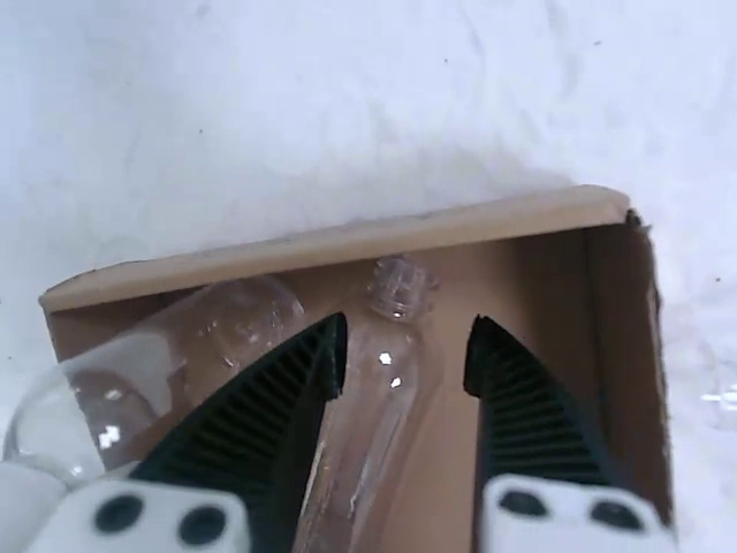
<question>is point x=199, y=241 more distant from the lens than point x=669, y=295
Write 1 for yes and 0 for no.</question>
<answer>1</answer>
<question>How far into the scene is point x=675, y=145, counting from the camera?</question>
<answer>Around 15.1 centimetres</answer>
<question>What is the distance between the camera and the cardboard box near x=346, y=243?</question>
<answer>Around 11.7 centimetres</answer>
<question>How far does the cardboard box near x=346, y=243 sit from point x=584, y=270?</question>
<answer>Around 8.5 centimetres</answer>
<question>From where this photo was taken, how far away is point x=584, y=270?</question>
<answer>Around 16.3 centimetres</answer>
